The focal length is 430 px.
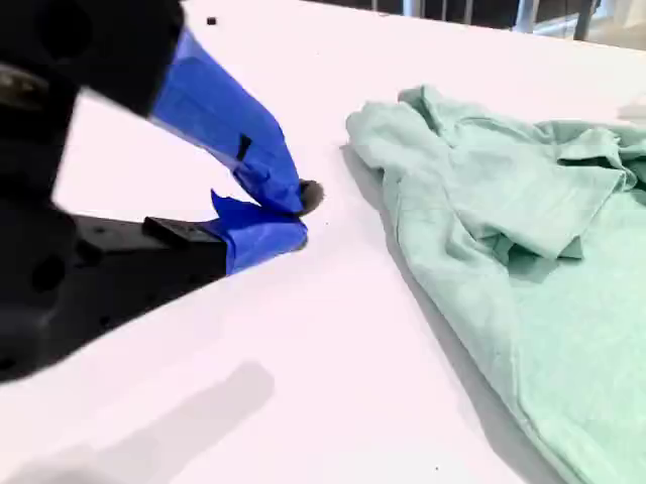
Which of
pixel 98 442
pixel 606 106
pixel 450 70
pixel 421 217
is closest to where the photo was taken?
pixel 98 442

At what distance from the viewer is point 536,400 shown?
127mm

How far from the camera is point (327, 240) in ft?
0.669

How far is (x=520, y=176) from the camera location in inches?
8.44

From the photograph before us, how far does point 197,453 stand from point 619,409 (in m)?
0.116

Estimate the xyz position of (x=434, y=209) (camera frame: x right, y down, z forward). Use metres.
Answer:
(0.040, -0.012, 0.193)

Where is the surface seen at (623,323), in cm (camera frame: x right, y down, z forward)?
(9.3, 3.3, 14.9)

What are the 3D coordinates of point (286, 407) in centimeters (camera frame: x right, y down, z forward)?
(-1.7, 5.7, 12.9)

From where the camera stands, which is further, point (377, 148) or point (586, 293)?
point (377, 148)

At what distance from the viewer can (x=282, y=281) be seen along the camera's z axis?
0.179m

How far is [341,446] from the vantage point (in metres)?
0.119

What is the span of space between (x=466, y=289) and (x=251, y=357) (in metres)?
0.080

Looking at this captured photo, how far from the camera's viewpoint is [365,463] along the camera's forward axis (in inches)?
4.51

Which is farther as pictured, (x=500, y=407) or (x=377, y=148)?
(x=377, y=148)

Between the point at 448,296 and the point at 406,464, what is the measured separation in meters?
0.064

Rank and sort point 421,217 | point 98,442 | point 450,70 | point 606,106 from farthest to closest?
point 450,70
point 606,106
point 421,217
point 98,442

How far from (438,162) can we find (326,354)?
0.129 meters

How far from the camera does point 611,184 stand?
0.661ft

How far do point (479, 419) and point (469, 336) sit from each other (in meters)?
0.029

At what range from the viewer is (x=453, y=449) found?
11.7 cm

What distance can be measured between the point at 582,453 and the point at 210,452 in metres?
0.097

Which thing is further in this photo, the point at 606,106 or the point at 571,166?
the point at 606,106

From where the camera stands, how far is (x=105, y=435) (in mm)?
126
